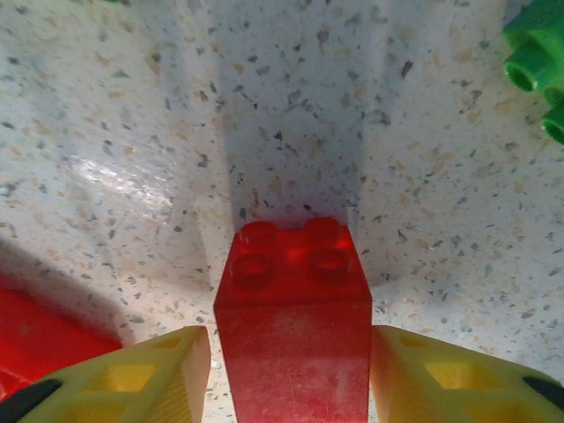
After rotating the photo 90 degrees counterclockwise, is the small green brick @ (x=539, y=62) lower or higher than the small red plastic brick @ (x=292, y=283)?
Answer: higher
Pulling a string tight with the small green brick @ (x=539, y=62) as the anchor and the small red plastic brick @ (x=292, y=283) as the far end, which way does it stretch in the image, left or right?
Answer: left
If the picture were mirrored top-to-bottom, would the small green brick @ (x=539, y=62) then sit nearer the top edge than the small red plastic brick @ (x=292, y=283)?
Answer: no
